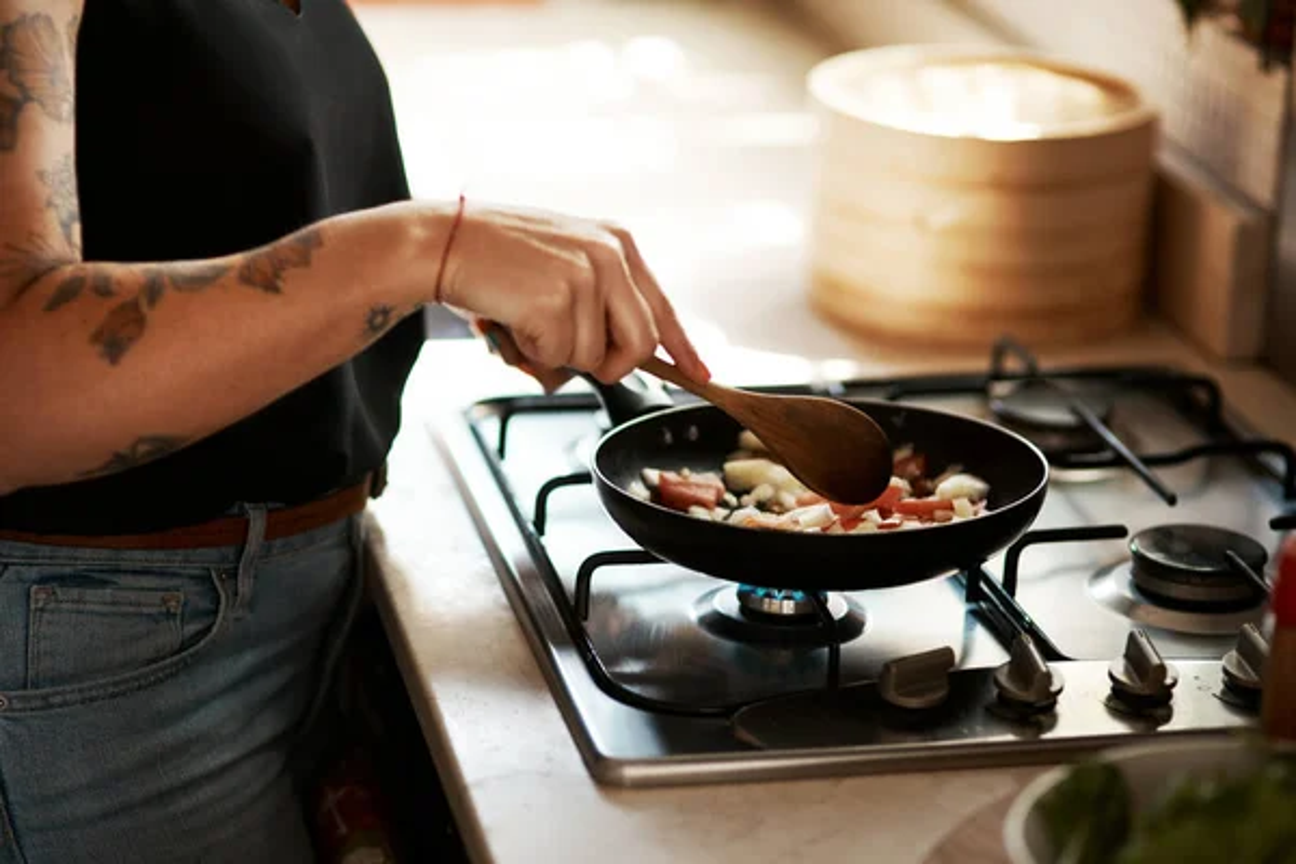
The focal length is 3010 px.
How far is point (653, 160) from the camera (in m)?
2.709
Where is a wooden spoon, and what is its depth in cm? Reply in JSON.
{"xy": [778, 424], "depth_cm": 171.1}
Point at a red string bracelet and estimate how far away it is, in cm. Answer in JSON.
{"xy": [448, 247], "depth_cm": 159.2}
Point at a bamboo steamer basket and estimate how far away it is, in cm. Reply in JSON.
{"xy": [977, 197], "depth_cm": 215.5}
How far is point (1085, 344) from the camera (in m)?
2.219
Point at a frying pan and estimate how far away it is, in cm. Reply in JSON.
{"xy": [811, 551], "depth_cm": 160.3}
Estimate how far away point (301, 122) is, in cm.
173.2
